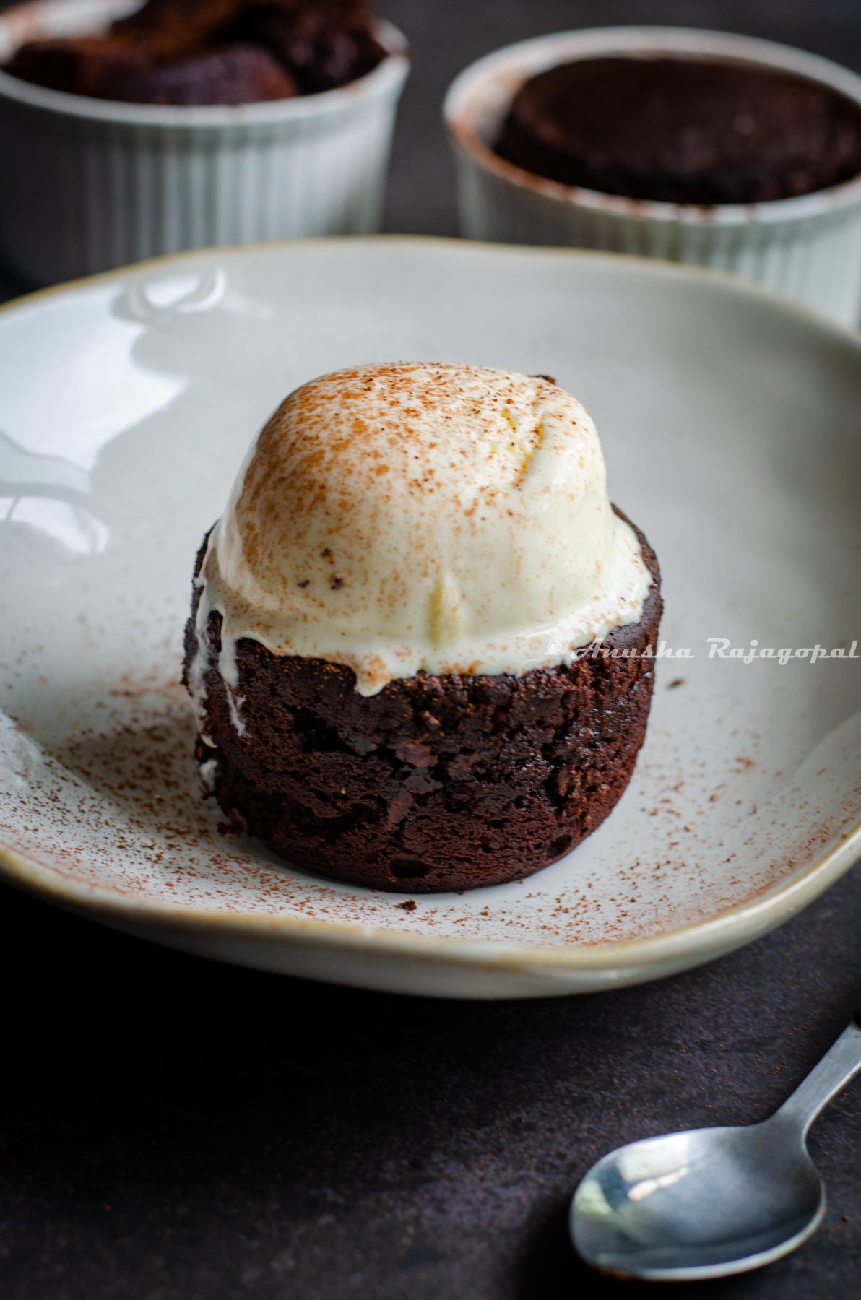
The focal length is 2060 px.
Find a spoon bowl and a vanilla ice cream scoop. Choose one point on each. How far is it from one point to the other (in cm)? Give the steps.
Spoon bowl: pixel (698, 1204), depth ≈ 28.0 cm
Vanilla ice cream scoop: pixel (423, 529), depth ≈ 30.5 cm
Difference in the image plane ≈ 10.1 cm
Depth difference = 30.5 − 28.0 = 2.5 cm
Straight-line distance = √(difference in the image plane² + depth difference²) = √(10.1² + 2.5²) = 10.4 cm
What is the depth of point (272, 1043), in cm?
30.1
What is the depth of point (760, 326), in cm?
41.2
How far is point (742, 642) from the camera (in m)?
0.378
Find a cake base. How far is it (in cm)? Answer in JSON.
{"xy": [425, 757], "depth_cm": 31.1}
